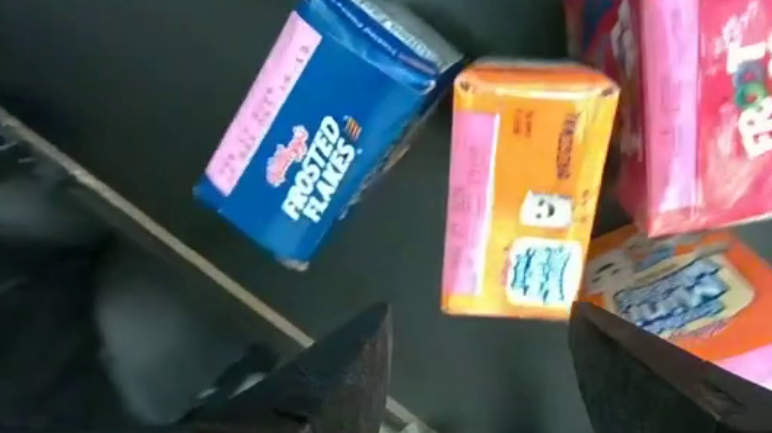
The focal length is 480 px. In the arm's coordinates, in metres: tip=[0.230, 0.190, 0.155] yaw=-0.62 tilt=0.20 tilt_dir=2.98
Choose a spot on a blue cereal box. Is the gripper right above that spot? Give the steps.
Blue cereal box: pixel (359, 67)
Where the gripper would land: (503, 258)
Offset right in the image ≈ -0.042 m
Offset up in the image ≈ 0.051 m
Image right, in the arm's axes = (cos(yaw), sin(yaw)) = (cos(-0.62), sin(-0.62)) = (0.814, -0.581)
Image up, in the arm's axes = (-sin(yaw), cos(yaw)) = (0.581, 0.814)
Move = offset right × image right + offset up × image up = -0.042 × (0.814, -0.581) + 0.051 × (0.581, 0.814) = (-0.005, 0.066) m
Goal = tip + move = (0.230, 0.190) + (-0.005, 0.066) = (0.225, 0.256) m
Length of the move = √((-0.005)² + 0.066²) = 0.066 m
Lined up (within 0.02 m)? 0.066 ≥ 0.02, so no
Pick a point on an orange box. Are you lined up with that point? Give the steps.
Orange box: pixel (688, 285)
Where the gripper would land: (503, 258)
Offset right in the image ≈ 0.072 m
Offset up in the image ≈ -0.032 m
Image right, in the arm's axes = (cos(yaw), sin(yaw)) = (cos(-0.62), sin(-0.62)) = (0.814, -0.581)
Image up, in the arm's axes = (-sin(yaw), cos(yaw)) = (0.581, 0.814)
Move = offset right × image right + offset up × image up = 0.072 × (0.814, -0.581) + (-0.032) × (0.581, 0.814) = (0.040, -0.068) m
Goal = tip + move = (0.230, 0.190) + (0.040, -0.068) = (0.270, 0.122) m
Length of the move = √(0.040² + (-0.068)²) = 0.079 m
Lined up (within 0.02 m)? 0.079 ≥ 0.02, so no
